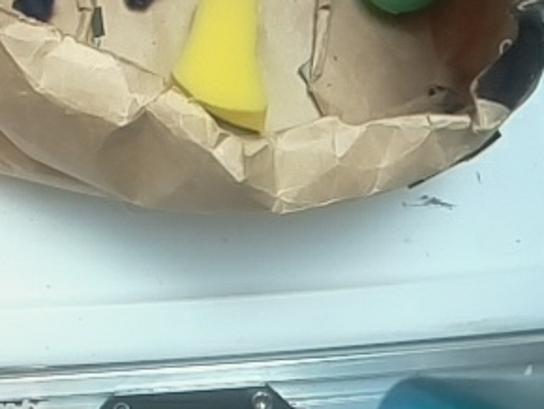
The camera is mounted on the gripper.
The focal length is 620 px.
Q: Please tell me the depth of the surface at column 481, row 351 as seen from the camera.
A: 304 mm
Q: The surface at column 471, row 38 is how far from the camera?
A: 288 mm
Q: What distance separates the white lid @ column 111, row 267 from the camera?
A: 268 mm
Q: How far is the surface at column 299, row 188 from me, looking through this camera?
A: 194 mm
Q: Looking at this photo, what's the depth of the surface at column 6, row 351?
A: 255 mm
